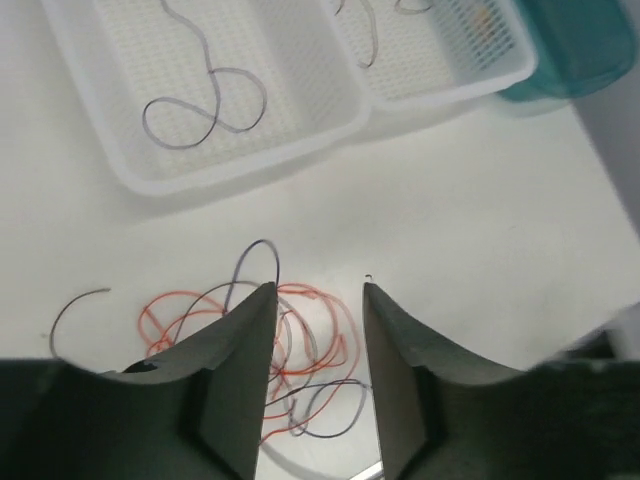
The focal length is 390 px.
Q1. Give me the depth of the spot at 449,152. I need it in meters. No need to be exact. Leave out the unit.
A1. 0.56

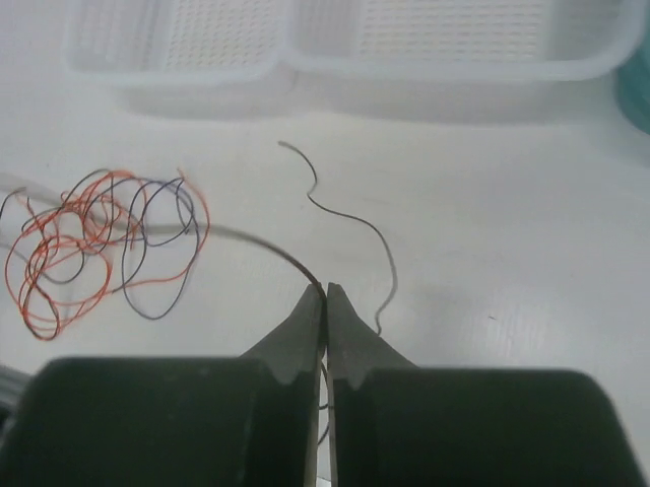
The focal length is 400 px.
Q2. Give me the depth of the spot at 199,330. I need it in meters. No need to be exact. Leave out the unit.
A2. 0.44

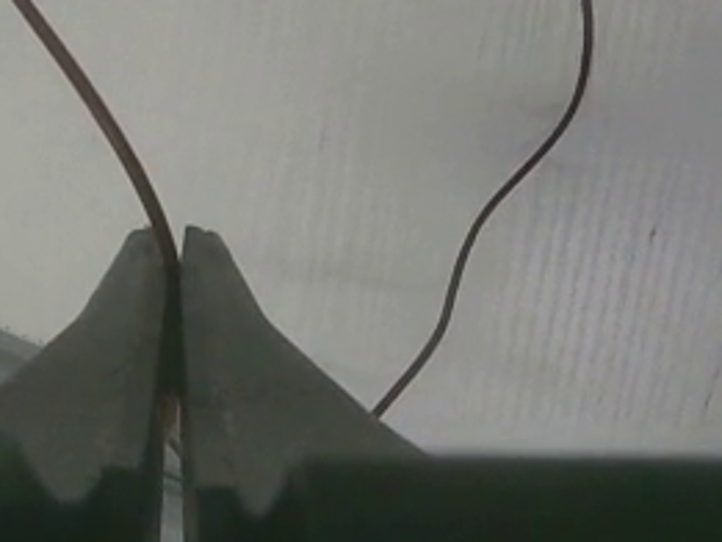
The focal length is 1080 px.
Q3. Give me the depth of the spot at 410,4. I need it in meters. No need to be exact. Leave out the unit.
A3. 0.27

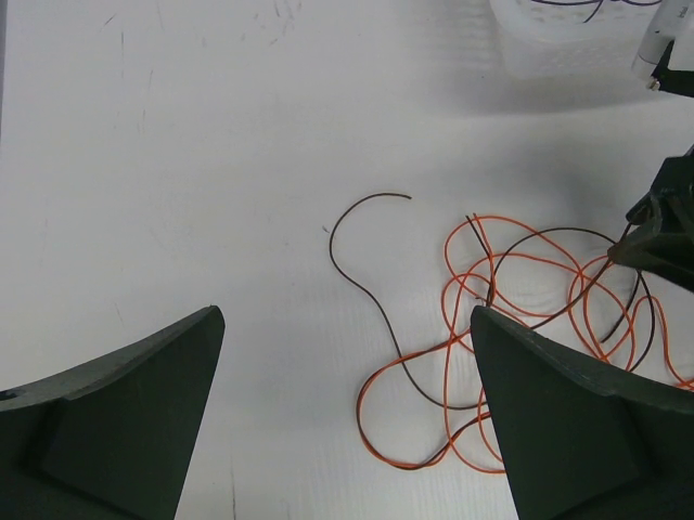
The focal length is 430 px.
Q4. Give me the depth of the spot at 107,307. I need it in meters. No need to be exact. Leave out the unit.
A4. 0.35

